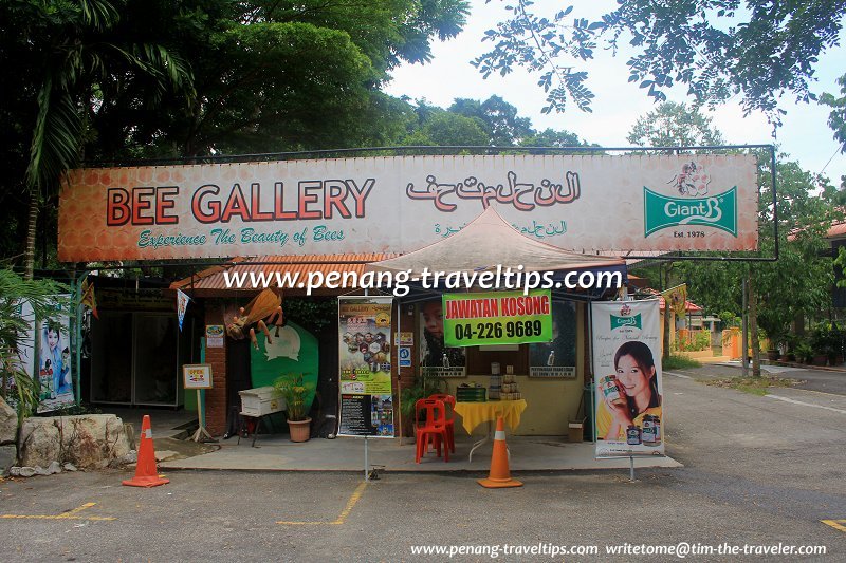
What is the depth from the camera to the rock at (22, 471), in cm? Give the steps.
Edge pixels: (9, 471), (35, 472)
Physical size across the line of sight ≈ 36.3 cm
Size in the image = sqrt((35 - 9)^2 + (472 - 471)^2) = 26 px
Focal length ≈ 660 px
Distance = focal length * physical size / size in the image = 660 * 36.3 / 26 = 921.5 cm
